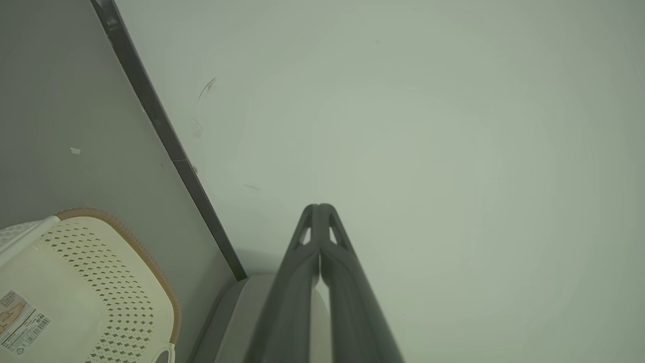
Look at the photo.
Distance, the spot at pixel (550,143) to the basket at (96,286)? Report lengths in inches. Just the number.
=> 33.1
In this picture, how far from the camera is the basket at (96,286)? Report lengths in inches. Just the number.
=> 15.2
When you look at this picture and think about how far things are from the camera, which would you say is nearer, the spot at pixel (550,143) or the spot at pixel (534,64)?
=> spot at pixel (534,64)
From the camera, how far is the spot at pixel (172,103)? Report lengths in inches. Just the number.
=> 21.3
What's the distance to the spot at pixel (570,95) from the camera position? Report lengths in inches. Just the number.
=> 16.3
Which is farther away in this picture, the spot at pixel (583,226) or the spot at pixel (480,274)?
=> spot at pixel (480,274)
